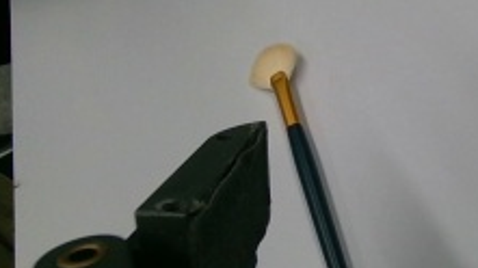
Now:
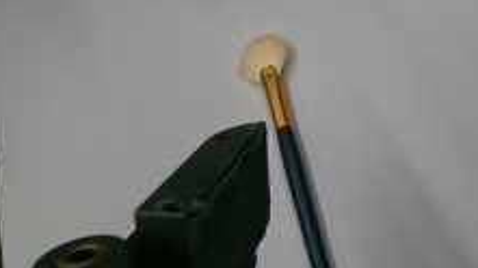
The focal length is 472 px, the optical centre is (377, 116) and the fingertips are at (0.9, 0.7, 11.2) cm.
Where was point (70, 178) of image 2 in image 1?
[86, 191]
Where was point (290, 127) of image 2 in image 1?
[302, 131]
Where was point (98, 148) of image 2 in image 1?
[113, 161]
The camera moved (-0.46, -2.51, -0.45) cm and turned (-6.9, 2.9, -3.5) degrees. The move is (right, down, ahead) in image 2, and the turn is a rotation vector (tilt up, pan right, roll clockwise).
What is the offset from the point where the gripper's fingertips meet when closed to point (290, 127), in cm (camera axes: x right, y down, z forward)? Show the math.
In image 1: (302, 131)
Lens distortion: small
Without the rotation = (302, 131) rotated by (6.9, -2.9, 3.5) degrees = (278, 69)
Disparity in y = 69 - 127 = -58 px
Pixels from centre = 69 - 116 = -47 px
Depth = (focal length * move down - pixels from centre * move ahead) / disparity = (472 * (-2.51) - (-47) * (-0.45)) / (-58) = (-1184.72 - 21.15) / (-58) = -1205.87 / (-58) = 20.8 cm
Right of the camera = (x - centre x) * depth / focal length = (290 - 377) * 20.8 / 472 = -3.8 cm
Down from the camera = (y - centre y) * depth / focal length = (127 - 116) * 20.8 / 472 = 0.5 cm
Offset = (right, down, depth) - fingertips = (-3.8, 0.5, 20.8) - (0.9, 0.7, 11.2) = (-4.7, -0.2, 9.6) cm
Is that point where the fingertips would close? no
